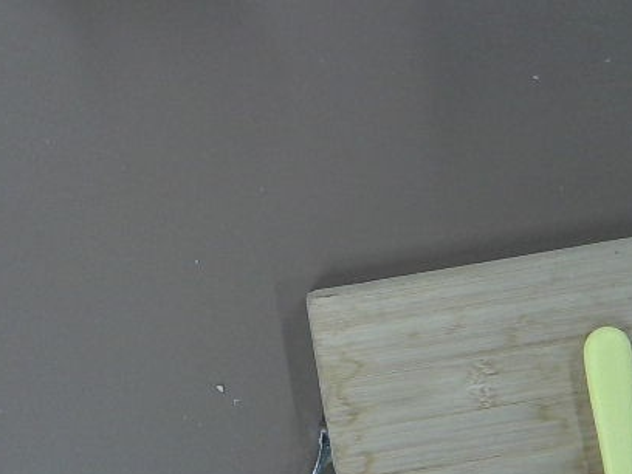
**Find the depth of the spot at column 384, row 199. (Unit: m) Digits only.**
0.339

**Find the depth of the spot at column 536, row 2. (Unit: m) Digits only.**
0.343

**Find the depth of the spot at column 453, row 389. (Unit: m) Digits only.**
0.327

**Find the depth of the spot at column 533, row 251. (Unit: m) Digits only.**
0.346

**Find the depth of the spot at column 615, row 415. (Unit: m) Digits only.**
0.329

**Find the depth of the spot at column 157, row 358. (Unit: m) Digits only.**
0.332

**In this picture, how far from the camera is the spot at column 291, row 377, in m? Digits only.**
0.337

